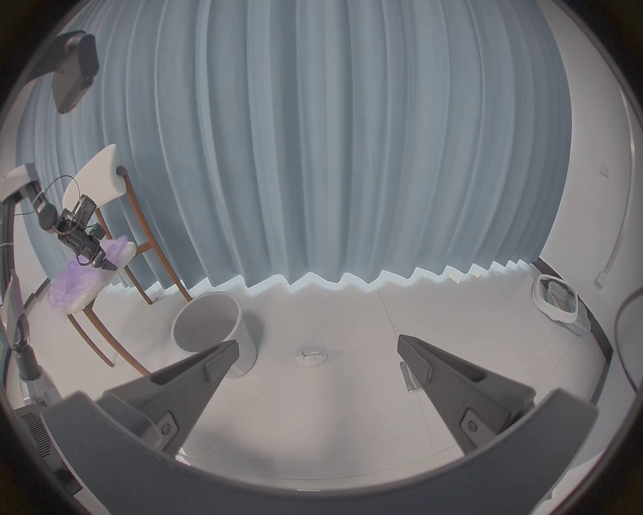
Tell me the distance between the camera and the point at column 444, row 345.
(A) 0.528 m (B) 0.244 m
(A)
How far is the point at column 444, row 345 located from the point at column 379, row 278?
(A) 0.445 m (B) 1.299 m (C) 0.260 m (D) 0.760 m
(A)
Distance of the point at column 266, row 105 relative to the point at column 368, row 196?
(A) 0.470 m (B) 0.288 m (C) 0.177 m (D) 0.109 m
(A)
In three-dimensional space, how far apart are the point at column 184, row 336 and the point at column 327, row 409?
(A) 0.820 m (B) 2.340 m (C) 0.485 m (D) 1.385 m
(C)
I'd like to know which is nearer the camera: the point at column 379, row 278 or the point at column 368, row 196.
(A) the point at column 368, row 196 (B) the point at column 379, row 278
(A)
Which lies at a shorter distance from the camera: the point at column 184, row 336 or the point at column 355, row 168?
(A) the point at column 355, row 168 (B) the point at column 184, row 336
(B)
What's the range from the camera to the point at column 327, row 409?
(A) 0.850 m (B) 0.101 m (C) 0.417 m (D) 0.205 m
(C)
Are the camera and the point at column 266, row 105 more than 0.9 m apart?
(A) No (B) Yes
(A)
